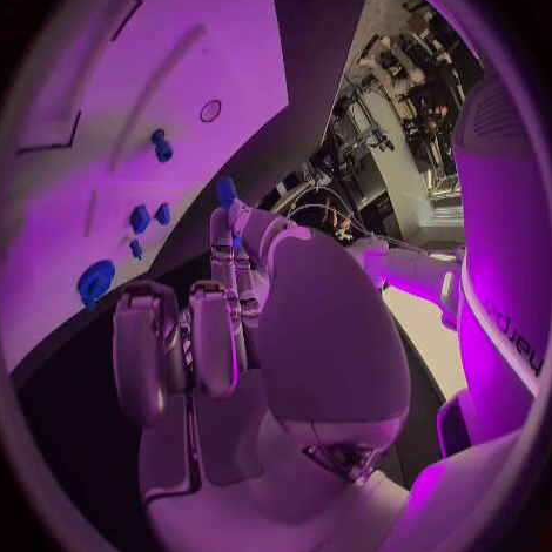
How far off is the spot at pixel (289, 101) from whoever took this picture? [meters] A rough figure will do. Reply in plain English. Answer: The camera sees the spot at pixel (289, 101) at a depth of 0.17 m.
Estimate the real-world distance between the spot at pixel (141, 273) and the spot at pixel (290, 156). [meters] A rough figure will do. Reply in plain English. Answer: The spot at pixel (141, 273) and the spot at pixel (290, 156) are 0.45 m apart.
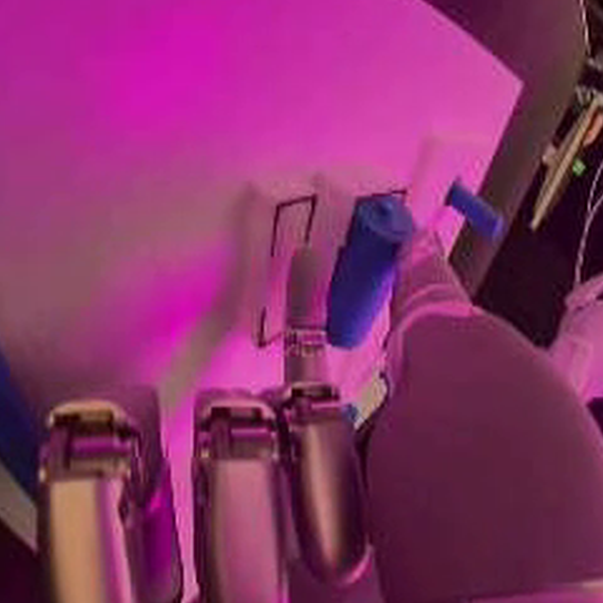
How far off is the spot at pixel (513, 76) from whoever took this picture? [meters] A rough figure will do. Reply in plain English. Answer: The camera sees the spot at pixel (513, 76) at a depth of 0.22 m.
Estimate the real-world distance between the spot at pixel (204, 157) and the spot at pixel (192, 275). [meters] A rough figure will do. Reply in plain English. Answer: The spot at pixel (204, 157) and the spot at pixel (192, 275) are 0.03 m apart.
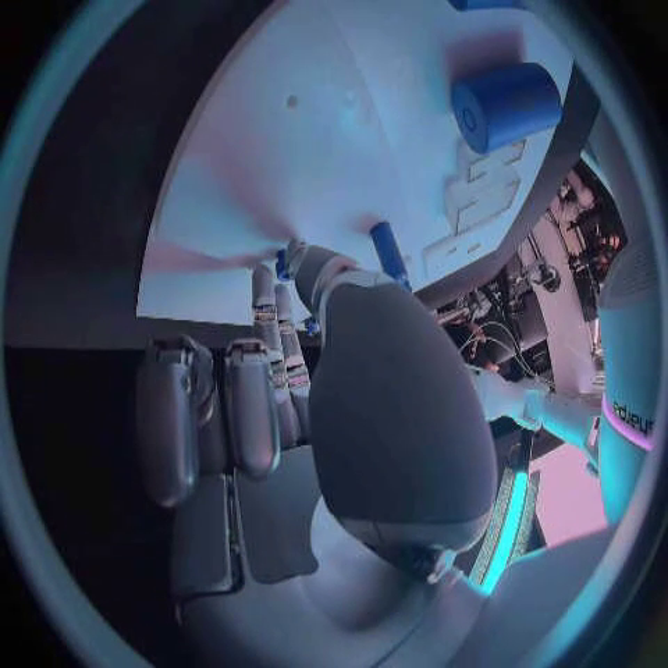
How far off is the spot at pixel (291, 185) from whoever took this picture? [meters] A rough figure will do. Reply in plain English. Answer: The camera sees the spot at pixel (291, 185) at a depth of 0.09 m.
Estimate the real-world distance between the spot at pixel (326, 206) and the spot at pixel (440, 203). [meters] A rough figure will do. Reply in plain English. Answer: The spot at pixel (326, 206) and the spot at pixel (440, 203) are 0.10 m apart.
